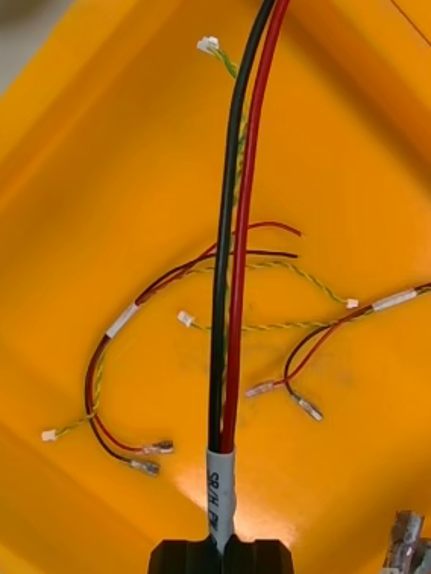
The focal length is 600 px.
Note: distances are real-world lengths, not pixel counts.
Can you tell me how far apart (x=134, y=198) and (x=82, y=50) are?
0.094 m

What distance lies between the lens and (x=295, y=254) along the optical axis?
30.7cm

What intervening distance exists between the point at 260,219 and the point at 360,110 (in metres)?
0.071

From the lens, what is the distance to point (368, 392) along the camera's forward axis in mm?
333

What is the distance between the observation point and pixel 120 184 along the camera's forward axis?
29.7 centimetres

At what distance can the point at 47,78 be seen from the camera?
22.0cm

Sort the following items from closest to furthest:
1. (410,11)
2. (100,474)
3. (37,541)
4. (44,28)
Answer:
(410,11), (44,28), (37,541), (100,474)

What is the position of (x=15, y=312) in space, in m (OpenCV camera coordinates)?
(-0.106, 0.013, 0.321)

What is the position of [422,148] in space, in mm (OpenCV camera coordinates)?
(98, -66, 279)

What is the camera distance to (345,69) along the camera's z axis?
10.70 inches

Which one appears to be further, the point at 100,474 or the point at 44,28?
the point at 100,474

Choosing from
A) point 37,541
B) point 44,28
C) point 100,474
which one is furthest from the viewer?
point 100,474

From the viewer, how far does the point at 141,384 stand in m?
0.334

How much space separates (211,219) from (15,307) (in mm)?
115

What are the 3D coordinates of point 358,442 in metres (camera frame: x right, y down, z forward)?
(0.082, 0.089, 0.345)

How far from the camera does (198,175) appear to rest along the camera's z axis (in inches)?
11.63

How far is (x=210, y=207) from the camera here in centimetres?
30.0

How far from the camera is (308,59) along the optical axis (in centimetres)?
27.6

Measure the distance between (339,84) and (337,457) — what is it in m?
0.207

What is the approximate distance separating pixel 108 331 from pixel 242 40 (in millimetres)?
162

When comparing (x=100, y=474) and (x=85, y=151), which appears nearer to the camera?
(x=85, y=151)

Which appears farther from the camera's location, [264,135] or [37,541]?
[37,541]

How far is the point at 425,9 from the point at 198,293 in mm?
170
